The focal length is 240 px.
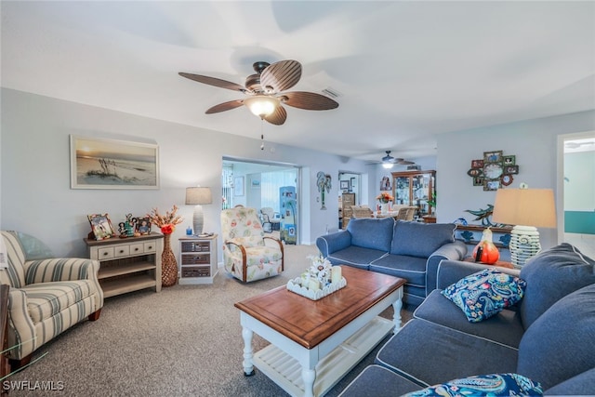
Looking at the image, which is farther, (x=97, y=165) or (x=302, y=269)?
(x=302, y=269)

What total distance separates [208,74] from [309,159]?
3.77 metres

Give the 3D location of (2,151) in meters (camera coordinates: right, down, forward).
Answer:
(-2.96, -0.47, 2.42)

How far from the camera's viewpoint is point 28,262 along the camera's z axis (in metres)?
2.28

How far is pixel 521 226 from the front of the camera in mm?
2154

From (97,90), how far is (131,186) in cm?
120

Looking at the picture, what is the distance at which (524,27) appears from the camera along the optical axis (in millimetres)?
1577

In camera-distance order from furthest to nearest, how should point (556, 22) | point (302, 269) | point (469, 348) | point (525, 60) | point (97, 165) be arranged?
point (302, 269) > point (97, 165) > point (525, 60) > point (556, 22) > point (469, 348)

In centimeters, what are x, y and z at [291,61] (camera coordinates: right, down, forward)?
(-4, -84, 148)

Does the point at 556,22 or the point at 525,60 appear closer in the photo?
the point at 556,22

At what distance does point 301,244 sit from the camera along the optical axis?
5930 mm

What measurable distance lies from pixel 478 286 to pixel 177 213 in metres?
3.69

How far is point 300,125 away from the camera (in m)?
3.80

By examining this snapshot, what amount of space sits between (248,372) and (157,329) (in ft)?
3.63

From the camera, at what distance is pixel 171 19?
1485 millimetres

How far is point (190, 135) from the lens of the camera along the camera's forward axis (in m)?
3.76

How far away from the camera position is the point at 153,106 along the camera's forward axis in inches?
116

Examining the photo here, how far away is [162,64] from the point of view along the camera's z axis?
6.59 ft

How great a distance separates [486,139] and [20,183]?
618 cm

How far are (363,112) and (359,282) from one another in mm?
2173

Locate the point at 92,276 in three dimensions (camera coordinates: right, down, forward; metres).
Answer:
(-1.97, 0.75, 2.32)

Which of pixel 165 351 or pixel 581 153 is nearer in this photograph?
pixel 165 351

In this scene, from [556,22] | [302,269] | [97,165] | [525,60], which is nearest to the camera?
[556,22]
